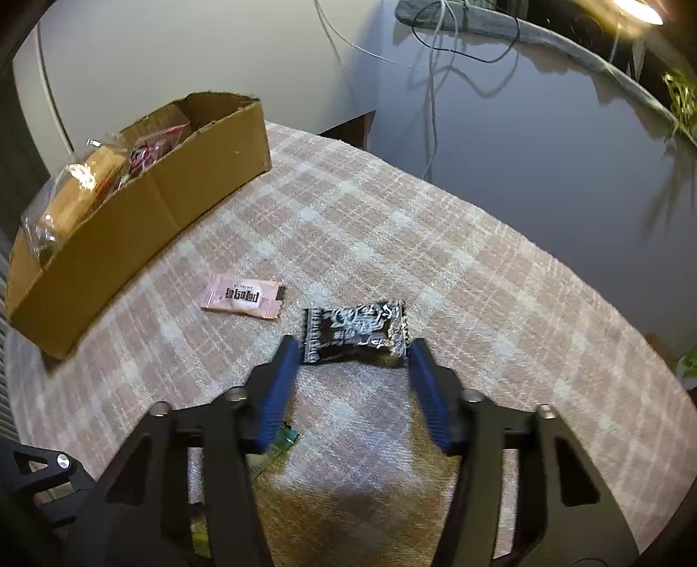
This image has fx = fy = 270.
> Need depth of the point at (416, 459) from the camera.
0.095 m.
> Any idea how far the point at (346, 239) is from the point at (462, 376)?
0.103 m.
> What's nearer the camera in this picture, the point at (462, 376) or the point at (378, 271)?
The point at (462, 376).
